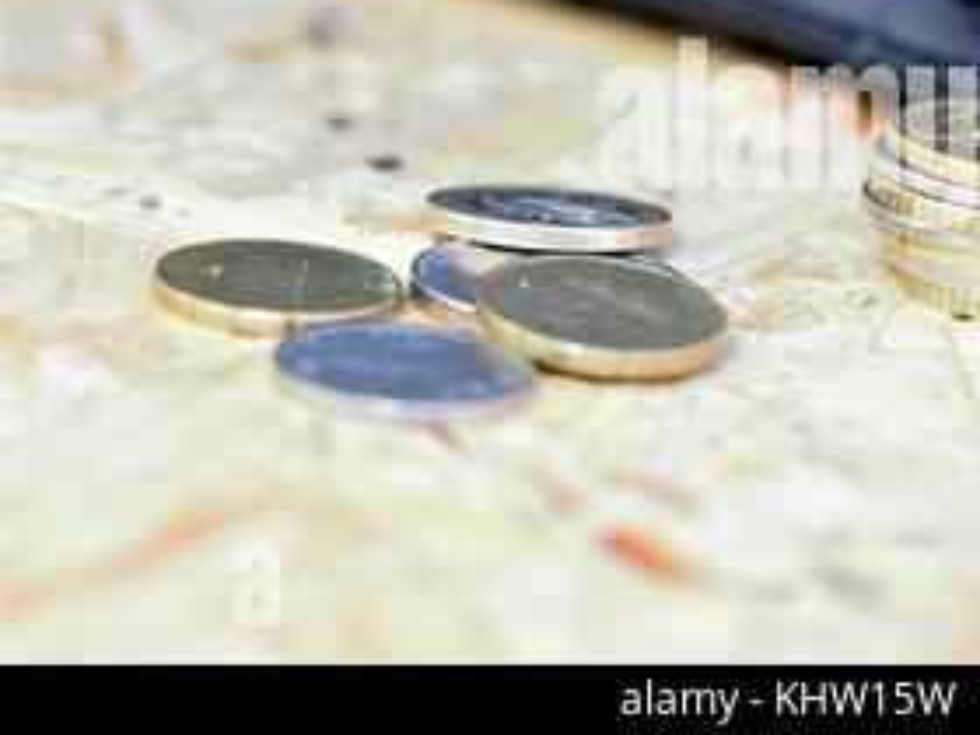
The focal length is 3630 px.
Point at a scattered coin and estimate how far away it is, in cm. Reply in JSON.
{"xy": [400, 372], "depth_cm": 30.3}
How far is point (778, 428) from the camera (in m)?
0.306
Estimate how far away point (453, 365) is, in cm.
30.5
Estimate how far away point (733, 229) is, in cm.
35.4
